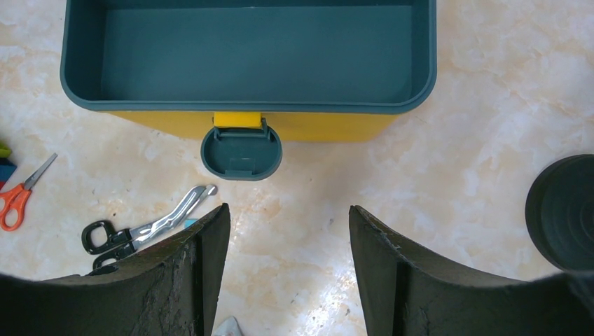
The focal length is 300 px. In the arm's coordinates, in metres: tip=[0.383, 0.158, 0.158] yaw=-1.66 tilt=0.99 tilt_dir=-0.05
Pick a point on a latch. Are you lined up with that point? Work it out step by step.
Latch: at (241, 150)
Where the gripper would land if it went straight down: (300, 209)
Offset right in the picture ≈ -0.031 m
Offset up in the picture ≈ 0.036 m
Picture right, in the arm's axes = (cos(yaw), sin(yaw)) = (cos(-1.66), sin(-1.66)) = (-0.089, -0.996)
Picture up, in the arm's axes = (-sin(yaw), cos(yaw)) = (0.996, -0.089)
Move = offset right × picture right + offset up × picture up = -0.031 × (-0.089, -0.996) + 0.036 × (0.996, -0.089) = (0.039, 0.028) m
Target = tip + move = (0.383, 0.158) + (0.039, 0.028) = (0.422, 0.186) m
Length of the move = √(0.039² + 0.028²) = 0.048 m
Lined up (within 0.02 m)? 0.048 ≥ 0.02, so no
